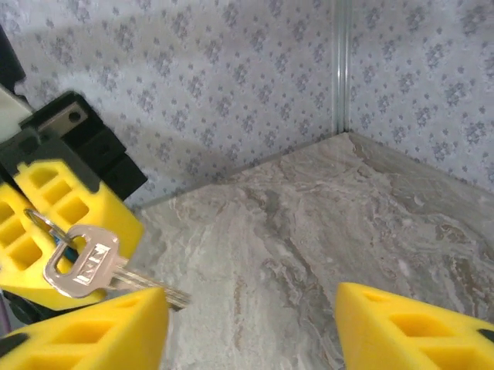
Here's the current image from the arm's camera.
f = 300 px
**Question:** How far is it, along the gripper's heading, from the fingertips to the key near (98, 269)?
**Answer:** 1.7 centimeters.

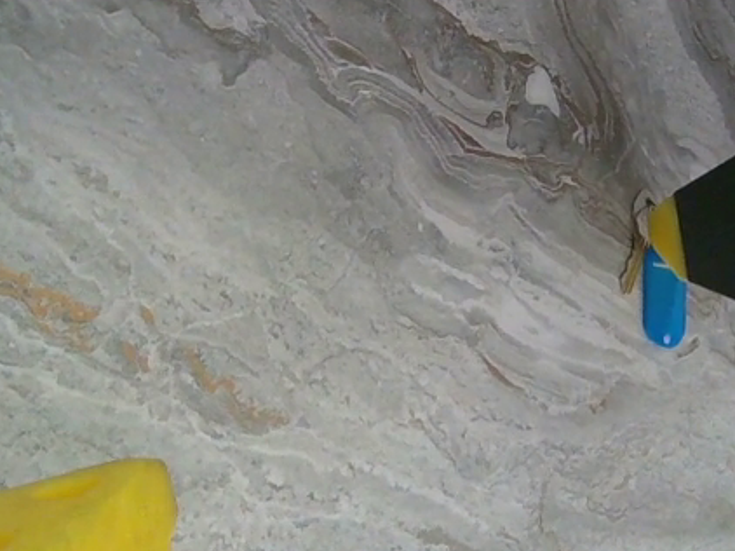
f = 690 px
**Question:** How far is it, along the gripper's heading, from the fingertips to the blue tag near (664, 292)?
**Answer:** 20.0 centimeters.

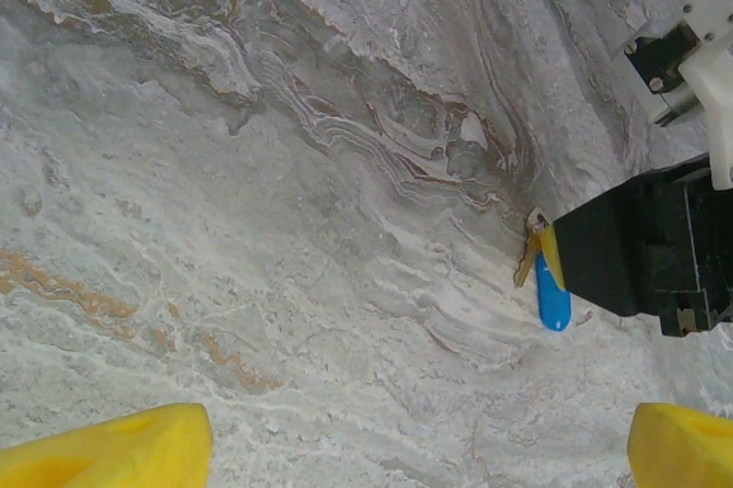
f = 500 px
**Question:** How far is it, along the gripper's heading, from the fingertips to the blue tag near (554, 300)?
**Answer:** 18.3 centimeters.

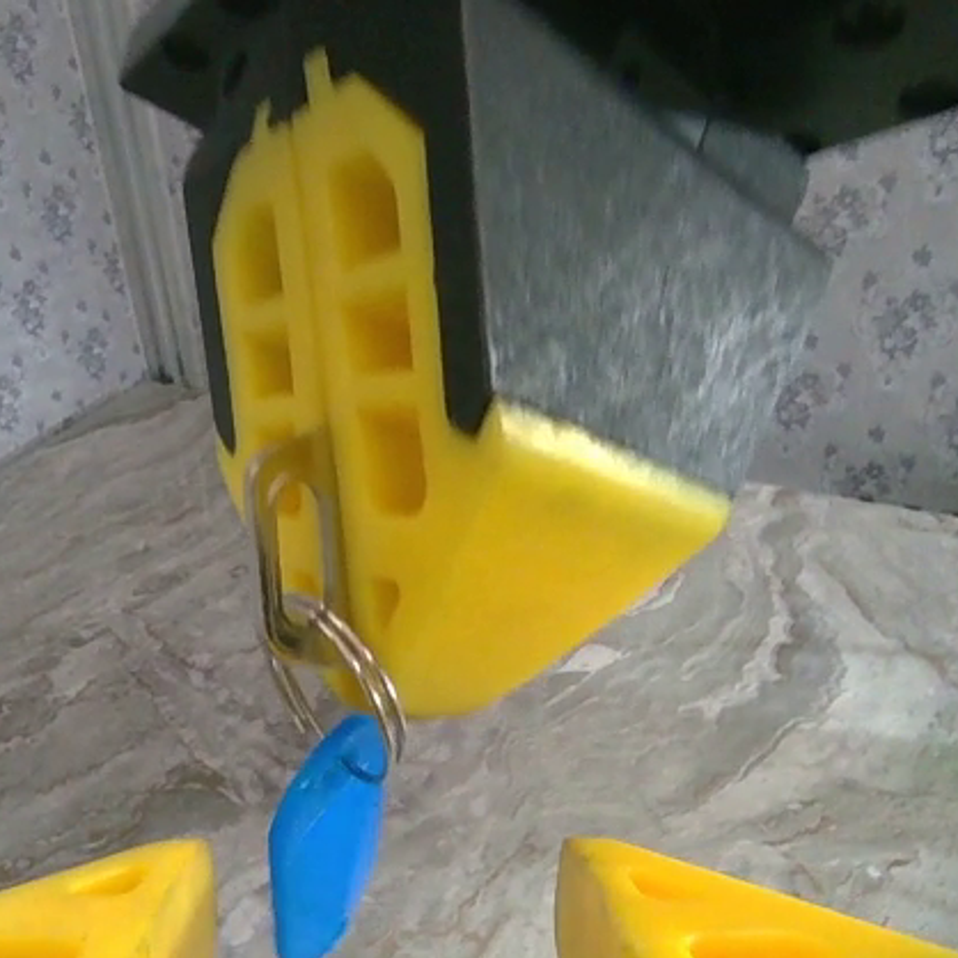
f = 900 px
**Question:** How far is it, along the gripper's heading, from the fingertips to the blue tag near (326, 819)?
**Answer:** 0.9 centimeters.

